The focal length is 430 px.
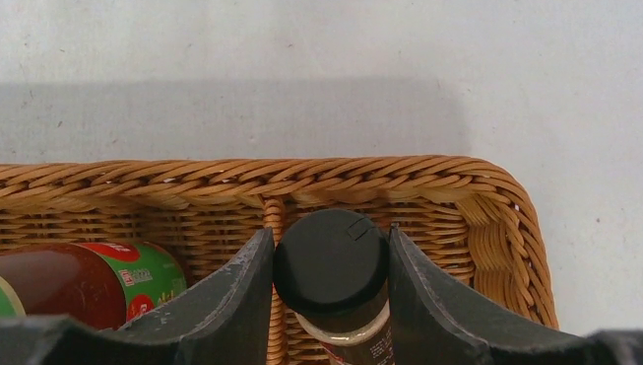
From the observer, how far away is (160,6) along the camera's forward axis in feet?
0.897

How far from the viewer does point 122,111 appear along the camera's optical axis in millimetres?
265

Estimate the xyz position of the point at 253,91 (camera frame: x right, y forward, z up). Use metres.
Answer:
(-0.042, 0.266, 0.056)

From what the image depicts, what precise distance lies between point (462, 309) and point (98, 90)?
0.261m

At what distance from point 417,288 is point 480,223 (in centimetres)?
14.5

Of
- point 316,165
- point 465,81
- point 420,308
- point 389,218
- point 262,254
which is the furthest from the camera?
point 465,81

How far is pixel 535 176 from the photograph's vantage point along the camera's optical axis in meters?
0.257

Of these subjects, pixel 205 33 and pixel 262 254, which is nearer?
pixel 262 254

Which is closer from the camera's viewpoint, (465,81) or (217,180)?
(217,180)

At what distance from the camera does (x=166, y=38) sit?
27.0 centimetres

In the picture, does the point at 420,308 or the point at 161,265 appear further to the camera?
the point at 161,265

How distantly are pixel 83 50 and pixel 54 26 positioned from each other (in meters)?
0.025

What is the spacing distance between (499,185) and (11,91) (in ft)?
0.948

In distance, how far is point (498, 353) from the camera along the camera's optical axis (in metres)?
0.046

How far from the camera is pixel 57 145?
0.262 m

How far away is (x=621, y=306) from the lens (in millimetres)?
246

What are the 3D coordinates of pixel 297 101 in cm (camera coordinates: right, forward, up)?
(-1.4, 26.5, 5.0)

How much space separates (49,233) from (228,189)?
5.03 inches

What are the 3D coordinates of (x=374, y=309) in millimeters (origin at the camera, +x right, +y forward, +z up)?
(16, 127, -38)

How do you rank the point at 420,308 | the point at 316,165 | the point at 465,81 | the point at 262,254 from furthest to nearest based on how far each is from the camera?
the point at 465,81, the point at 316,165, the point at 262,254, the point at 420,308

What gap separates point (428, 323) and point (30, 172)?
0.197 meters

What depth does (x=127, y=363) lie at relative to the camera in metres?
0.041

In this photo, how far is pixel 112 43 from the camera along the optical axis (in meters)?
0.270
